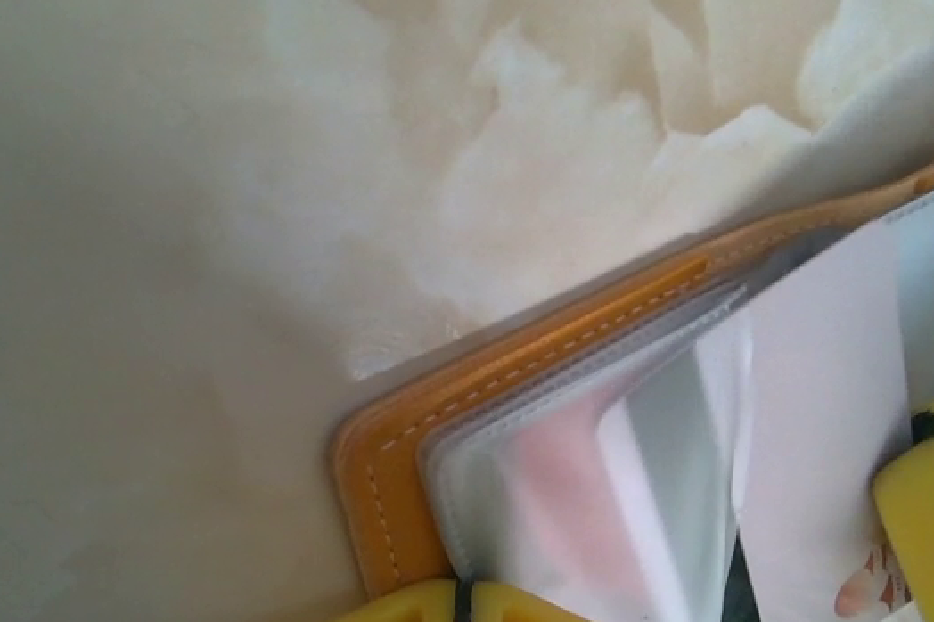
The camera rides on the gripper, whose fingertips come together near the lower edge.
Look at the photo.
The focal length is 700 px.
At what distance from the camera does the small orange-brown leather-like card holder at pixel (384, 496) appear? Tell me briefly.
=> Close to 80 millimetres.
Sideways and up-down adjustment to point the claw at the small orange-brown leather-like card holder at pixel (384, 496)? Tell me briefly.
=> 9 millimetres left and 23 millimetres up.
